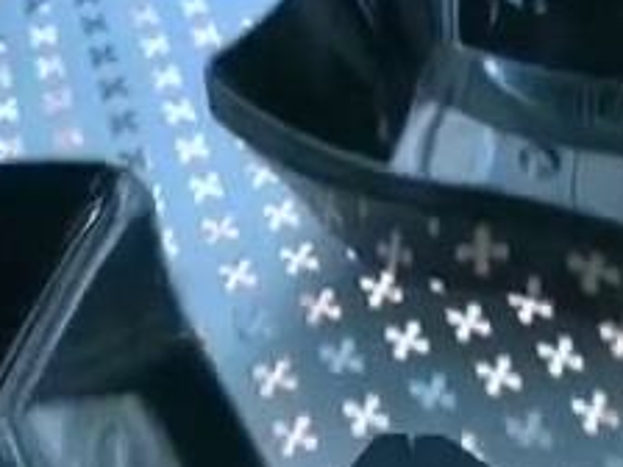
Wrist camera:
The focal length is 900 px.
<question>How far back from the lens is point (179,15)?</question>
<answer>Approx. 8.2 inches.</answer>
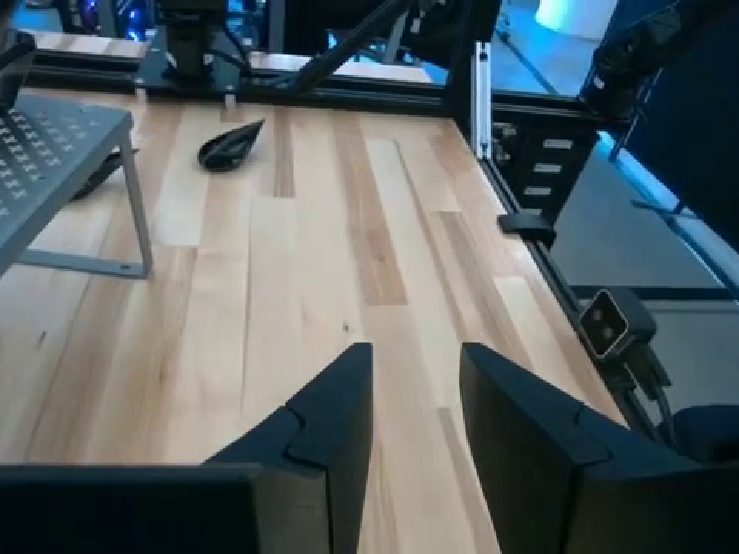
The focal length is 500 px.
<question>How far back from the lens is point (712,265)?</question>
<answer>Approx. 81.0 inches.</answer>
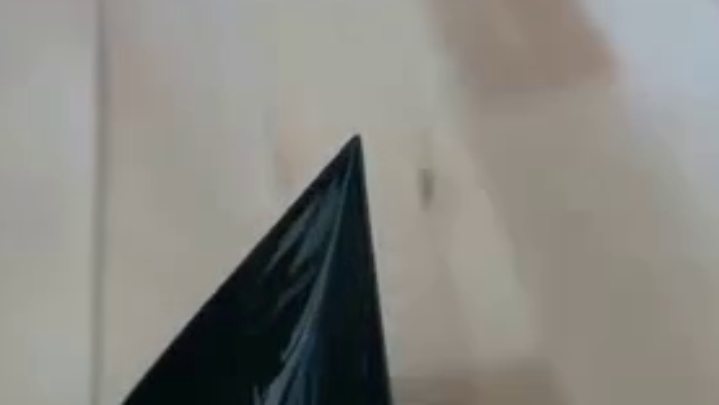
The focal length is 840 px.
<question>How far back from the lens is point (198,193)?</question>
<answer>Approx. 7.8 inches.</answer>
